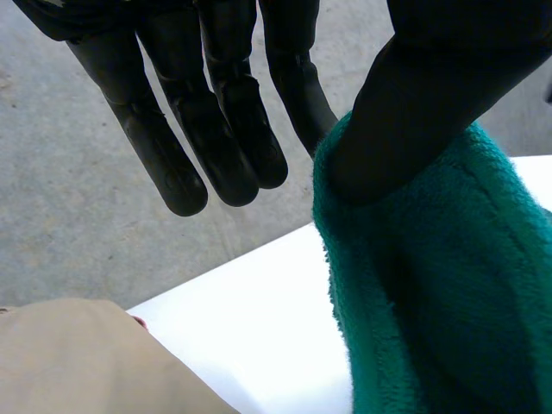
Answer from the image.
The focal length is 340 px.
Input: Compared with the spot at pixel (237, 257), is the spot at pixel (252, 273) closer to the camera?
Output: yes
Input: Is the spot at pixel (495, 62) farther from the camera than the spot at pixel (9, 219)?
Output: no
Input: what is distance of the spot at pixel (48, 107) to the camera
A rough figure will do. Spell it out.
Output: fifty-two centimetres
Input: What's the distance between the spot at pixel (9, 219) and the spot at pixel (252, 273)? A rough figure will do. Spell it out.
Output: thirty-nine centimetres
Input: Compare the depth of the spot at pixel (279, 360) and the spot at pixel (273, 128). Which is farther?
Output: the spot at pixel (273, 128)
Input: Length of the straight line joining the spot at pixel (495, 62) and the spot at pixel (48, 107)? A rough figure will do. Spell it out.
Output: sixty-two centimetres
